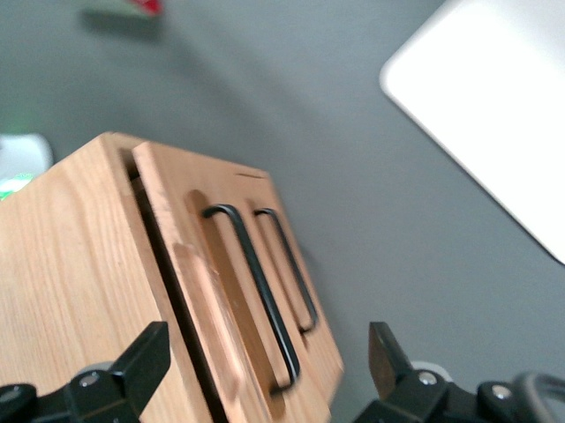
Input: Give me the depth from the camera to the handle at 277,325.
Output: 272 millimetres
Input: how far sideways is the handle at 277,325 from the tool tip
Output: 2 millimetres to the right
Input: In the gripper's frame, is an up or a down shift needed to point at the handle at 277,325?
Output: down
